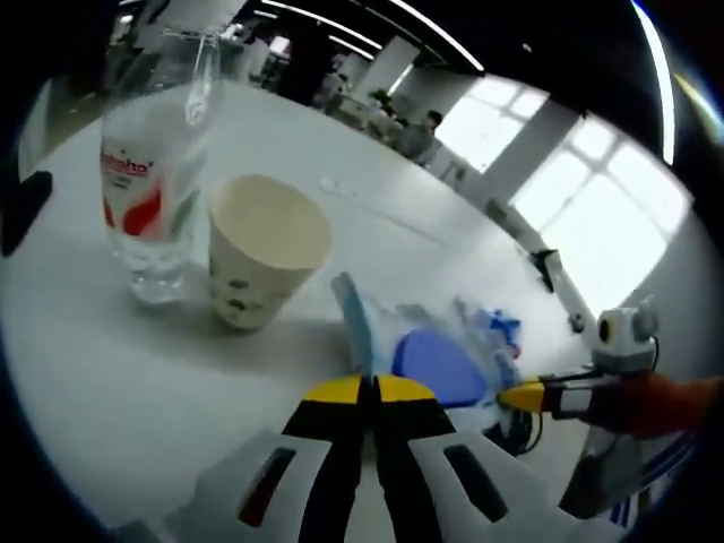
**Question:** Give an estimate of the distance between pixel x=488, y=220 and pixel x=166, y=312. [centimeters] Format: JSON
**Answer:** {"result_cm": 131.9}

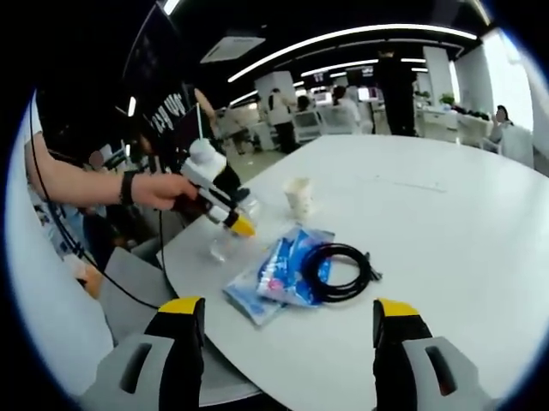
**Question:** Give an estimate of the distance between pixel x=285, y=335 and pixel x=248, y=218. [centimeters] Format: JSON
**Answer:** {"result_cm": 22.0}

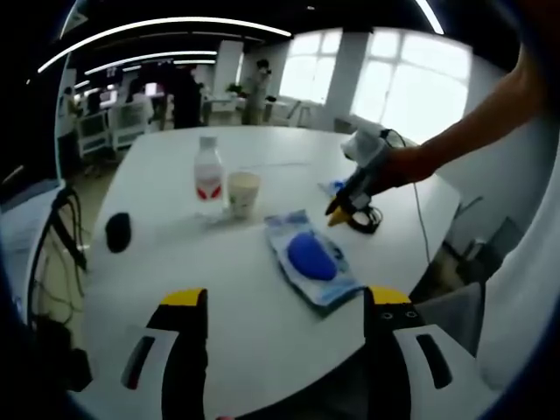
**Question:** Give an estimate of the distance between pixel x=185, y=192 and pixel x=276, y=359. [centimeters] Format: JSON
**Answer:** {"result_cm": 41.5}

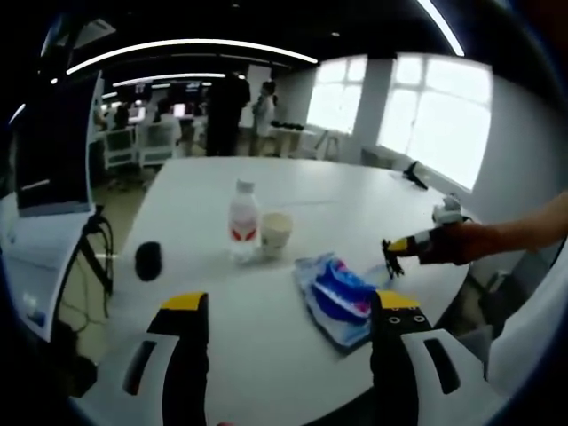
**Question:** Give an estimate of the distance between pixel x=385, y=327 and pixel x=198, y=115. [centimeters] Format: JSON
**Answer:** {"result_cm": 363.9}

